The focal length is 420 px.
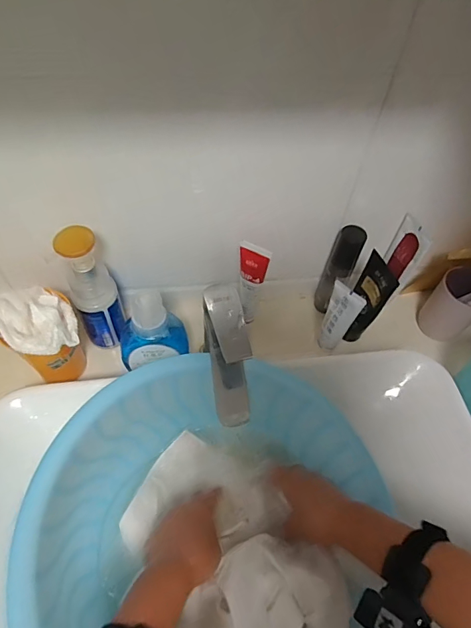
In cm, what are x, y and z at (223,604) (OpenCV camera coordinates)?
(-1.2, 27.9, 40.2)

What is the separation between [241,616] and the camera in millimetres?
390

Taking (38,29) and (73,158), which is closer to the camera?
(38,29)

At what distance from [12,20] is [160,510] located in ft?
1.72

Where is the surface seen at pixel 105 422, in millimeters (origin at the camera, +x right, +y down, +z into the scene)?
(-135, 113, 435)

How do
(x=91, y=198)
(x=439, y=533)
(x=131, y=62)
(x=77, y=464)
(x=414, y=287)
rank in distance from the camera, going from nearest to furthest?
(x=439, y=533) < (x=77, y=464) < (x=131, y=62) < (x=91, y=198) < (x=414, y=287)

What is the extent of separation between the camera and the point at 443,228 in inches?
24.42

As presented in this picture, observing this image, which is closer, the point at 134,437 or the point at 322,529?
the point at 322,529

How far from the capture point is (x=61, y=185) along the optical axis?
50.3cm

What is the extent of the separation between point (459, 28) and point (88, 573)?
0.67 m

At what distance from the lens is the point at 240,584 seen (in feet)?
1.33

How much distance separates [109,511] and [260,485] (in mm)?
181

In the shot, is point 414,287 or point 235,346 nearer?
point 235,346

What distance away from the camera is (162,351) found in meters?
0.52

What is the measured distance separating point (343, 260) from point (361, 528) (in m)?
0.33

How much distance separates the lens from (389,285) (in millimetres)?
524

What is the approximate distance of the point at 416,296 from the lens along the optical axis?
68.2 cm

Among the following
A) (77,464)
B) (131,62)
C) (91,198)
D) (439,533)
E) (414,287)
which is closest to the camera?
(439,533)

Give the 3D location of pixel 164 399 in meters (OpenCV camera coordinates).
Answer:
(-0.083, 0.100, 0.492)

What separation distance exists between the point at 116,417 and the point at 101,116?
0.34 meters

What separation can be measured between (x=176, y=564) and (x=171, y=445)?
7.47 inches

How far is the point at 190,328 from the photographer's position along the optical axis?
2.081ft

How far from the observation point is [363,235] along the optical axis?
0.55 meters
